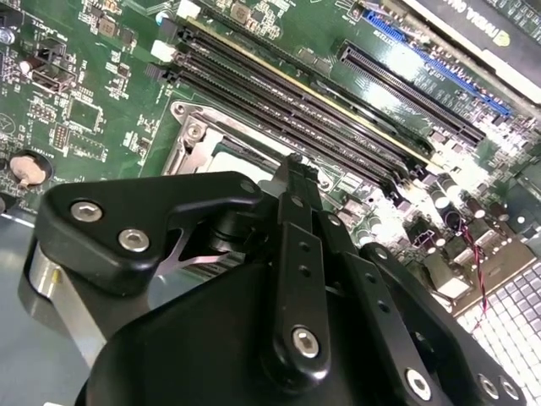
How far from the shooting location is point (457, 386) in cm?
7.7

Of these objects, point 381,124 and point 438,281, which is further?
point 438,281

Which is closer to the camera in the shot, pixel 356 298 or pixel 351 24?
pixel 356 298

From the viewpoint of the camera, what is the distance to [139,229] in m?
0.07

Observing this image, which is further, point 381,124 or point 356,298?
point 381,124

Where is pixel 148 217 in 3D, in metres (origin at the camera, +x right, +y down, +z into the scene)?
(-0.029, 0.004, 0.080)

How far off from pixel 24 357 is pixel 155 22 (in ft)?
0.96

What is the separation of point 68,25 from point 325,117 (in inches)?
5.26

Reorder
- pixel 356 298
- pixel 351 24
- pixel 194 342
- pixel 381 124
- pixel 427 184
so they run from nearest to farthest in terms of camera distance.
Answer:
pixel 194 342 → pixel 356 298 → pixel 351 24 → pixel 381 124 → pixel 427 184

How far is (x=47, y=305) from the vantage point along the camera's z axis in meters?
0.08

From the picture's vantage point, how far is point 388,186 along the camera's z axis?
19.6 cm

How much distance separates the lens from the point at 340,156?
0.19 meters

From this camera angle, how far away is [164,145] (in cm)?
19.2

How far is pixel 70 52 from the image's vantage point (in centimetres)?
16.5

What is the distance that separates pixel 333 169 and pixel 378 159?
0.085 feet

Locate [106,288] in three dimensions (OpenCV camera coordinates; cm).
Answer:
(-3.4, 1.8, 7.0)

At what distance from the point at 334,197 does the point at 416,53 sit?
0.295 ft

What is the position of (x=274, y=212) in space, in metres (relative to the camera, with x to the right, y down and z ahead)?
(0.002, 0.004, 0.114)

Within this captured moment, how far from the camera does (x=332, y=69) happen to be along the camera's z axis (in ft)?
0.55

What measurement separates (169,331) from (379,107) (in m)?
0.16

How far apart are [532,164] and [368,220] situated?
0.10 m

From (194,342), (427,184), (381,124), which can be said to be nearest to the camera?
(194,342)

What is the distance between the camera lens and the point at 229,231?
10.7 cm
